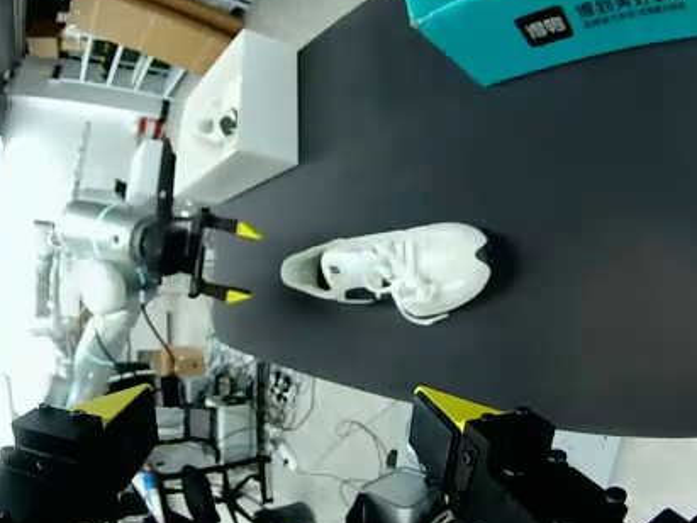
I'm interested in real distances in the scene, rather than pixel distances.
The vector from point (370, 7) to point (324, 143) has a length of 29 cm.
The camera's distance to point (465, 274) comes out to 37 cm.
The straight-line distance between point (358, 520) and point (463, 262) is 98 cm.
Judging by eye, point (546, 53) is 32 cm from the camera.
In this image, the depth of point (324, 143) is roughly 65 cm.
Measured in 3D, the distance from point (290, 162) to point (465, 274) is 45 cm.
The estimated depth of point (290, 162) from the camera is 69 cm.
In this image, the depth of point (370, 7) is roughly 57 cm.
